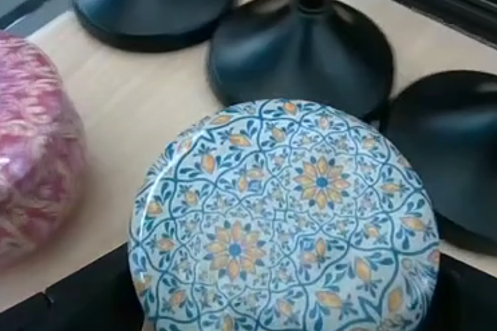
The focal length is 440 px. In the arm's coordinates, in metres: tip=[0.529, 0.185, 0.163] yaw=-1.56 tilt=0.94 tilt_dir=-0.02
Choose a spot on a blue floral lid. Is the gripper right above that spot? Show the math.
Blue floral lid: at (290, 240)
Where the gripper would land: (273, 259)
Gap right in the picture ≈ 0.000 m
Gap up in the picture ≈ -0.007 m, after correcting for the viewing angle (in raw pixels, the point is above the landing spot)
Picture right, in the arm's axes = (cos(yaw), sin(yaw)) = (cos(-1.56), sin(-1.56)) = (0.011, -1.000)
Picture up, in the arm's axes = (-sin(yaw), cos(yaw)) = (1.000, 0.011)
Move = gap right × picture right + gap up × picture up = 0.000 × (0.011, -1.000) + (-0.007) × (1.000, 0.011) = (-0.007, 0.000) m
Target = tip + move = (0.529, 0.185) + (-0.007, 0.000) = (0.522, 0.185) m
Distance to move = √((-0.007)² + 0.000²) = 0.007 m
Lined up (within 0.02 m)? 0.007 < 0.02, so yes
